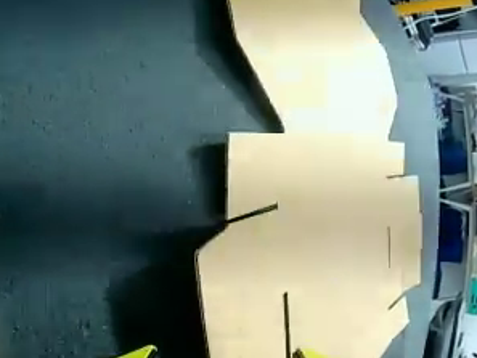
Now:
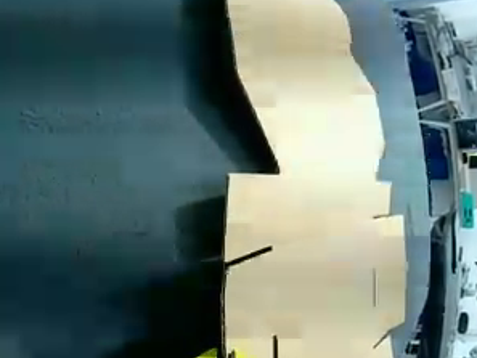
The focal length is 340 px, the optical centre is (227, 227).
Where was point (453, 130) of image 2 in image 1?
[474, 214]
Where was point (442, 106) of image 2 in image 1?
[467, 188]
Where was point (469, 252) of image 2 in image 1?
[469, 339]
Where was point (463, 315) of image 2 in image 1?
out of view
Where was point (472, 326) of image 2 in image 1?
out of view
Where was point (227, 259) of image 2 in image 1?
moved
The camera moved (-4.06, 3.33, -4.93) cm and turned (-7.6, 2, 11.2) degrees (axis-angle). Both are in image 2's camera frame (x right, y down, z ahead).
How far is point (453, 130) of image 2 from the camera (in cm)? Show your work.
Same point in image 1: (474, 214)
Lens distortion: too large to triangulate
Depth by eye ≈ 345.0 cm
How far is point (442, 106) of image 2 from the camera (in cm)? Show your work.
Same point in image 1: (467, 188)
Lens distortion: too large to triangulate
Depth by eye ≈ 345.6 cm
